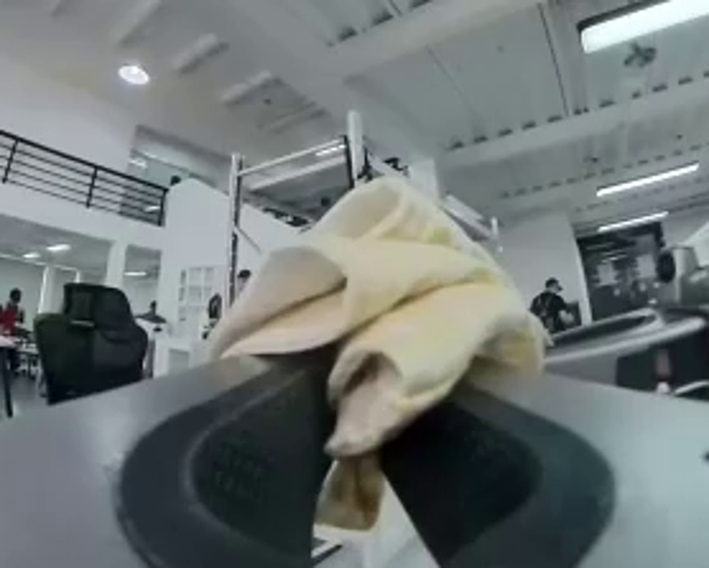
Given the point at column 582, row 182 and the point at column 141, row 154, return the one farther from the camera. Use a full sentence. Looking at the point at column 582, row 182 and the point at column 141, row 154, the one further back is the point at column 141, row 154.
What depth would a depth sensor at the camera report for the point at column 656, row 98? Use a full sentence. Looking through the camera, the point at column 656, row 98 is about 2.55m away.
By how much does the camera's distance to the point at column 113, row 156 exceed its distance to the point at column 580, row 100? Use a full sentence. From the viewpoint, the point at column 113, row 156 is farther than the point at column 580, row 100 by approximately 3.59m.
Camera-to-point at column 332, row 16 range? Use a full sentence. The point at column 332, row 16 lies at roughly 1.74m from the camera.
How far back from the lens is the point at column 422, row 1? Use a full sentence. Along the camera's viewing axis, the point at column 422, row 1 is 1.63m out.
What is the direct line distance between the point at column 141, row 154 and the point at column 113, row 156? Use a full sentence. The Euclidean distance from the point at column 141, row 154 to the point at column 113, row 156 measures 0.85m.
